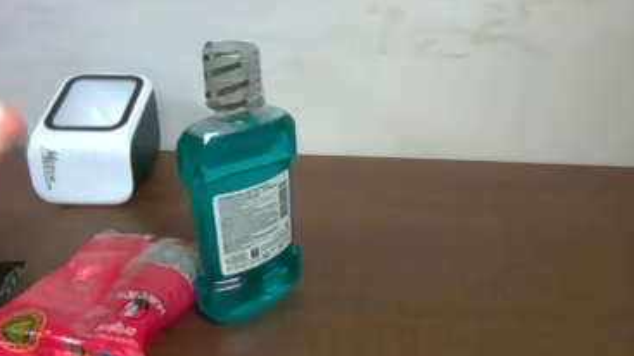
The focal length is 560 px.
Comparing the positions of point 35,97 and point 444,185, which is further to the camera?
point 35,97

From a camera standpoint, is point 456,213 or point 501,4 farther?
point 501,4

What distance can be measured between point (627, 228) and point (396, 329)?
261mm

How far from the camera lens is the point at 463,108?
23.78 inches

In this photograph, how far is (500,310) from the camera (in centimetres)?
37.7

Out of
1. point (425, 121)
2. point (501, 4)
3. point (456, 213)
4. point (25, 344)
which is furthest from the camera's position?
point (425, 121)

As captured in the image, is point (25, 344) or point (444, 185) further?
point (444, 185)

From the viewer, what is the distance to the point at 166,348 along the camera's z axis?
1.174 ft

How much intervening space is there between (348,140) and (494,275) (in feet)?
0.89

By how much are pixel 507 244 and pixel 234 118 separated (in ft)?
0.84

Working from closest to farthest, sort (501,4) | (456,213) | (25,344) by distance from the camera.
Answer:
(25,344)
(456,213)
(501,4)

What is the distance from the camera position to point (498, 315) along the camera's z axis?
1.224 feet

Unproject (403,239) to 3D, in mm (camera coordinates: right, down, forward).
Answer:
(74, 52, 468)

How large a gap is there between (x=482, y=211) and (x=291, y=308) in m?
0.22

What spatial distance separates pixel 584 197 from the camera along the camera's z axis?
0.53 meters

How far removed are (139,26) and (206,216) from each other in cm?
34.0

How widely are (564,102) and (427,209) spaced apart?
210 mm

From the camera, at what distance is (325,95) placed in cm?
61.7

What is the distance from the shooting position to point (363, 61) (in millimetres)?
596

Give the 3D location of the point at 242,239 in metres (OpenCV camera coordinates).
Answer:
(-0.045, 0.039, 0.357)

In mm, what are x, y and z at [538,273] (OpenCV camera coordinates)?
(172, 74, 416)

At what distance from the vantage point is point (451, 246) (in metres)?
0.46

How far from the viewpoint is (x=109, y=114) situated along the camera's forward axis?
1.793 ft
